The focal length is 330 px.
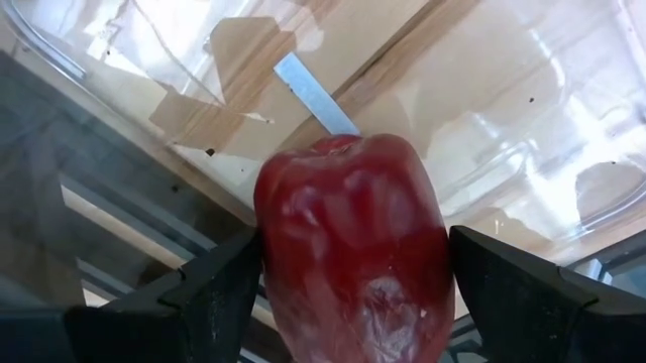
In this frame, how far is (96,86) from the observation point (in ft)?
0.405

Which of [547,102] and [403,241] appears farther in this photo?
[547,102]

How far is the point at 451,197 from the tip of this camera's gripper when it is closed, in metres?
0.062

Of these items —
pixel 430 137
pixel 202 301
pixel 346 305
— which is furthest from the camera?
pixel 430 137

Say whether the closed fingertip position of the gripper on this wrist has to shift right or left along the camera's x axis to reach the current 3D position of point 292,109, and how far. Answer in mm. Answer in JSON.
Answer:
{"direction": "left", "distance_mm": 23}

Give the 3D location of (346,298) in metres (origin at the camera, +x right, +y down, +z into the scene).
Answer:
(0.006, 0.030, 0.087)

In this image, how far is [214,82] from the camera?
4.77 inches

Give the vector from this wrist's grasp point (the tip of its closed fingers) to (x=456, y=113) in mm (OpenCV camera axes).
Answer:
(40, -47, 16)

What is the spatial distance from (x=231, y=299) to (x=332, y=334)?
0.097ft

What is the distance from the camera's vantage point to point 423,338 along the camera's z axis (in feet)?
0.304

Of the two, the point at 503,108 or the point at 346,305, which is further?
the point at 503,108

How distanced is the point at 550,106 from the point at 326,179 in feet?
0.309

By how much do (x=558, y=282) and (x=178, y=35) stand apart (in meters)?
0.130

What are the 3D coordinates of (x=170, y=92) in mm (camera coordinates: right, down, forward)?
(-59, -36, 124)

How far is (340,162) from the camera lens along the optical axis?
9.4 centimetres

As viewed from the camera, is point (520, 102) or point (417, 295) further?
point (520, 102)

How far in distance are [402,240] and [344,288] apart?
2.1 cm

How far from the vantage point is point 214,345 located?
7.2 cm

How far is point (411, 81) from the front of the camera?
0.390 feet

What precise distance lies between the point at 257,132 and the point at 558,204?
0.451 feet

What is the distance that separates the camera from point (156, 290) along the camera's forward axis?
0.065 m

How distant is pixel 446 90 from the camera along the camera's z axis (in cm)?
12.0

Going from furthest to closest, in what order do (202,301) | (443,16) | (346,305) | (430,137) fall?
1. (430,137)
2. (443,16)
3. (346,305)
4. (202,301)

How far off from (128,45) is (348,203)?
0.318 ft

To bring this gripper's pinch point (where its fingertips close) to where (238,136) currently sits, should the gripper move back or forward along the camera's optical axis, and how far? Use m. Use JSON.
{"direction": "forward", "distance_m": 0.024}

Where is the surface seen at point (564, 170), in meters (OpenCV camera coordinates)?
(0.101, -0.006, 0.137)

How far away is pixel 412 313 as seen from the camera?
9.1cm
